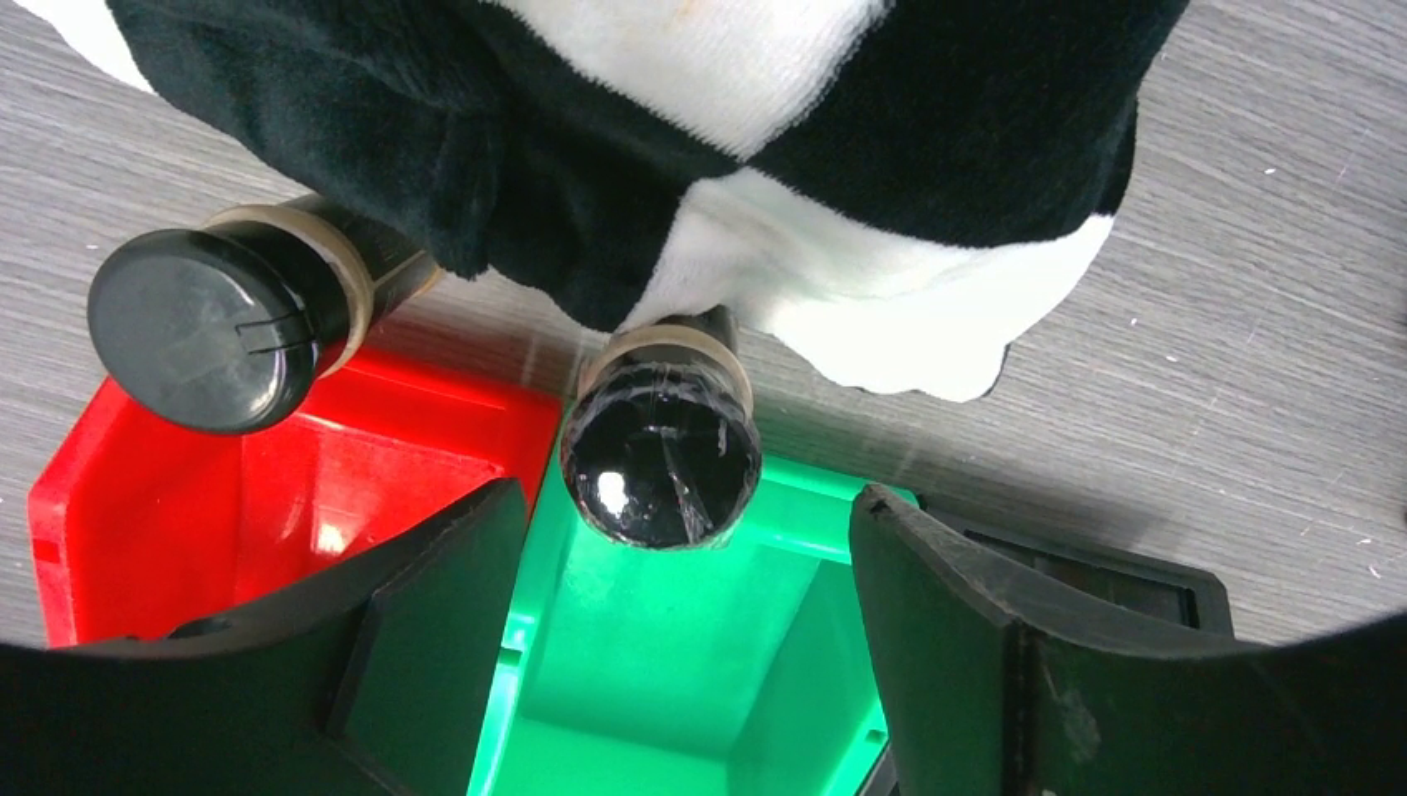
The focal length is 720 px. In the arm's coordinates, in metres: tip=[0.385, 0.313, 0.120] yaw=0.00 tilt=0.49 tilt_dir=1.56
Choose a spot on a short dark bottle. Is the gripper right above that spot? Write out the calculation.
Short dark bottle: pixel (661, 456)
Going straight down, the gripper lands at: (680, 493)
Gap right in the picture ≈ -0.004 m
Gap up in the picture ≈ 0.010 m
Picture right, in the arm's axes = (cos(yaw), sin(yaw)) = (cos(0.00), sin(0.00)) = (1.000, 0.000)
Picture up, in the arm's axes = (-sin(yaw), cos(yaw)) = (0.000, 1.000)
Move = gap right · picture right + gap up · picture up = -0.004 · (1.000, 0.000) + 0.010 · (0.000, 1.000) = (-0.004, 0.010) m
New position = tip + move = (0.385, 0.313) + (-0.004, 0.010) = (0.381, 0.323) m
Length of the move = √((-0.004)² + 0.010²) = 0.011 m
Lined up (within 0.02 m)? 0.011 < 0.02, so yes
